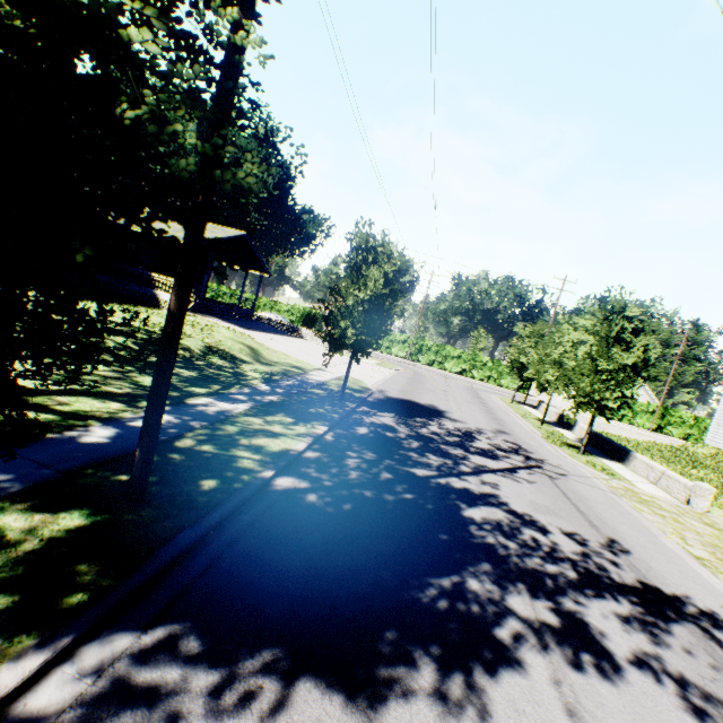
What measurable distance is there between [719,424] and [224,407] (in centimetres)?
3397

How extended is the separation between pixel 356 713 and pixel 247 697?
91cm

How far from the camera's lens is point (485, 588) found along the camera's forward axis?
514cm

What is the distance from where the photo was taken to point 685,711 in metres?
3.97

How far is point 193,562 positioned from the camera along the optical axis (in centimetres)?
418

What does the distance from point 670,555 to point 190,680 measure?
9964 mm

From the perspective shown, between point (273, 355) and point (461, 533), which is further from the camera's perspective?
point (273, 355)

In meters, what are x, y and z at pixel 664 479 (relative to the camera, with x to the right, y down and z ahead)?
(11.95, 4.65, 14.24)

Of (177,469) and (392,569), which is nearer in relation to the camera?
(392,569)

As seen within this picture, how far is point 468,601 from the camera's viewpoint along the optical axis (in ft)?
15.6

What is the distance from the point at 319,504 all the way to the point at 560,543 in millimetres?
4928

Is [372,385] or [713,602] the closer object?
[713,602]

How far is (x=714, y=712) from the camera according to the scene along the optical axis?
407 cm

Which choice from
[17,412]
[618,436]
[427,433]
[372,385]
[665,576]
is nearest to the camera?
[17,412]

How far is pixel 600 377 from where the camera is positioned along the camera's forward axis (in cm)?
1527

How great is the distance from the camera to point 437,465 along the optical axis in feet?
32.1

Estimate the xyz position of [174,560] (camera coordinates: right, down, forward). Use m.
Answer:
(-2.11, 2.25, 4.07)

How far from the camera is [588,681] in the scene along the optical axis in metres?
4.00

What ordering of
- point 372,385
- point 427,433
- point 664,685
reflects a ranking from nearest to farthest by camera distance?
point 664,685 < point 427,433 < point 372,385

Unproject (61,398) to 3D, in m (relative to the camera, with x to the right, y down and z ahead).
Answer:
(-6.14, 0.75, 7.41)

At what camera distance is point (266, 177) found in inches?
2502

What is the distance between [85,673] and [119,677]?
0.81ft

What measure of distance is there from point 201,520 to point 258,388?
7.80m
